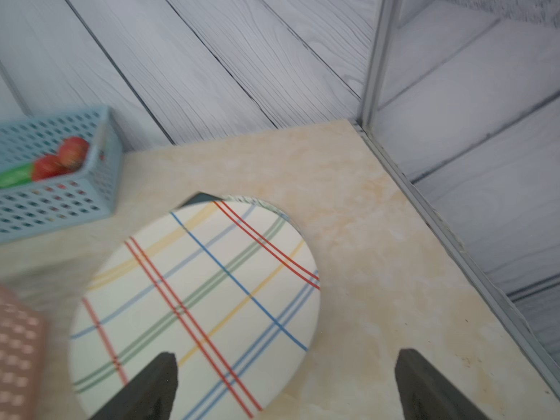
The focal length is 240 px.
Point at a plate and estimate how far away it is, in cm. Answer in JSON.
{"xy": [205, 290], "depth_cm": 28.5}
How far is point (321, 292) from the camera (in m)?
0.28
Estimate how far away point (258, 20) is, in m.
0.39
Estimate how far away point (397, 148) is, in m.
0.48
